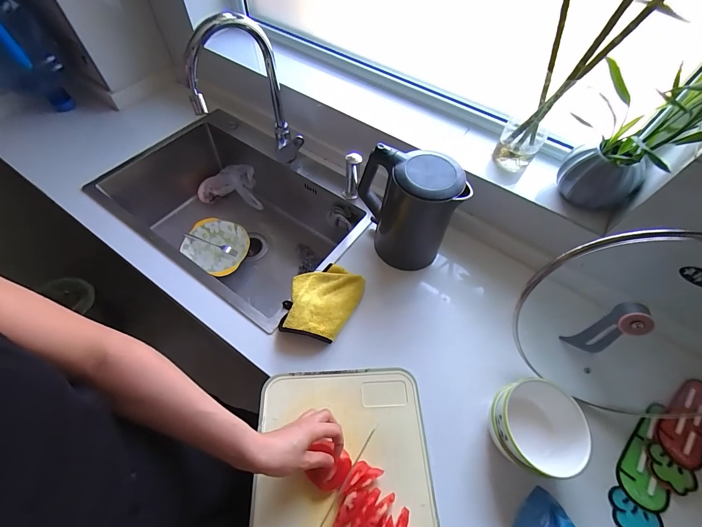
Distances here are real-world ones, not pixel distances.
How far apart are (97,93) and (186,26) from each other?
35.4 cm

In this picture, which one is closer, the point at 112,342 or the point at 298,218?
the point at 112,342

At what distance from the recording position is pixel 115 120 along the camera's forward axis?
0.977 m

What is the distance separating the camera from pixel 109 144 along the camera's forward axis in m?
0.981

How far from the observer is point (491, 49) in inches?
40.79

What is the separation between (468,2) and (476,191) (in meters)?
0.560

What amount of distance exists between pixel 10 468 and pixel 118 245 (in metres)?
0.636

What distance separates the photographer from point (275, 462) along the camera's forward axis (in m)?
0.394

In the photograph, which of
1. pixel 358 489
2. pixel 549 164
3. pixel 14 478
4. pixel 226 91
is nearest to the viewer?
pixel 14 478

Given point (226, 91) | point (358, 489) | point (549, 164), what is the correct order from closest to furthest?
point (358, 489) → point (549, 164) → point (226, 91)

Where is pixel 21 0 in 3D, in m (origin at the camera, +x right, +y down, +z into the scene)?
(-0.834, -0.665, 0.787)

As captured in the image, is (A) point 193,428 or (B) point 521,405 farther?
(B) point 521,405

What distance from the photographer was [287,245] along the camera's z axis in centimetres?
95.3

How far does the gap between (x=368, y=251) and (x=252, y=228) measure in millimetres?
479

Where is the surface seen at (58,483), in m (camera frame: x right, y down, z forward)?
(-0.203, 0.153, 0.216)

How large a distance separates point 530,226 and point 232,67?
3.003 feet

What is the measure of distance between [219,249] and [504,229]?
0.771m

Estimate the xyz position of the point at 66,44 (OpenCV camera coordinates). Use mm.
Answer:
(-807, -621, 884)

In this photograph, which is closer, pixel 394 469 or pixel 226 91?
pixel 394 469

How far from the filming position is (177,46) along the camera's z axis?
1007 millimetres

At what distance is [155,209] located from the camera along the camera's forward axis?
3.178ft

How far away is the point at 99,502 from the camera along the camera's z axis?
0.871 feet

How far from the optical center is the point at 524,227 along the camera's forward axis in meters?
0.665
